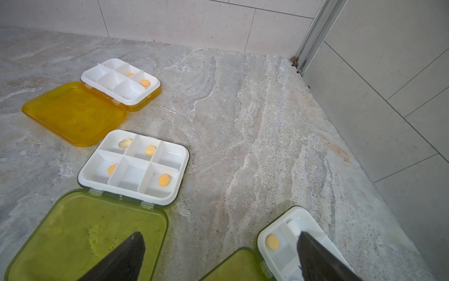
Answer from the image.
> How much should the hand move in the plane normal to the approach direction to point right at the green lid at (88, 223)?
Left: 118mm, down: 31mm
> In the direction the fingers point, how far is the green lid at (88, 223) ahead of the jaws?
36mm
